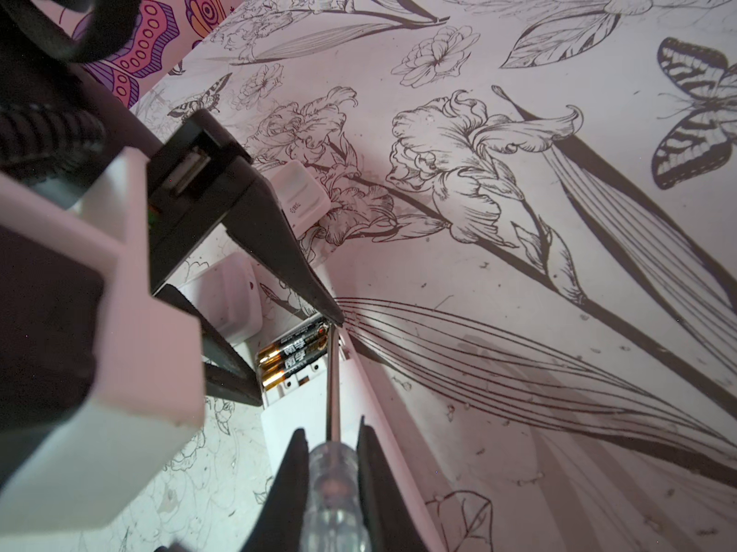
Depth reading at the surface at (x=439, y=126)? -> 21.3 cm
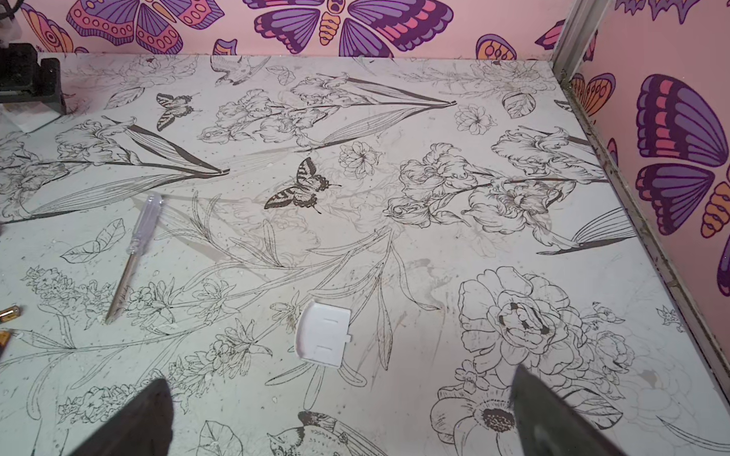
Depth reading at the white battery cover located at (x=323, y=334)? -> 31.0 cm
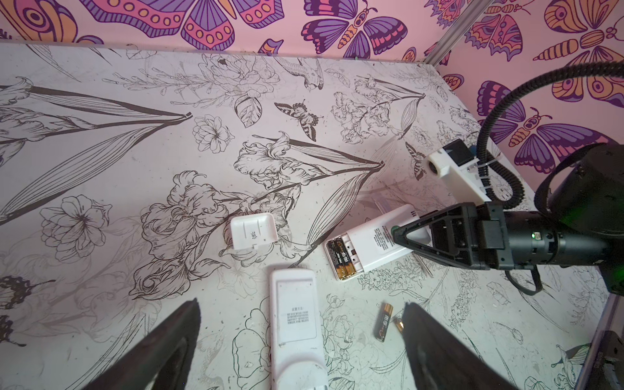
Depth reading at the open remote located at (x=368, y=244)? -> 29.4 cm
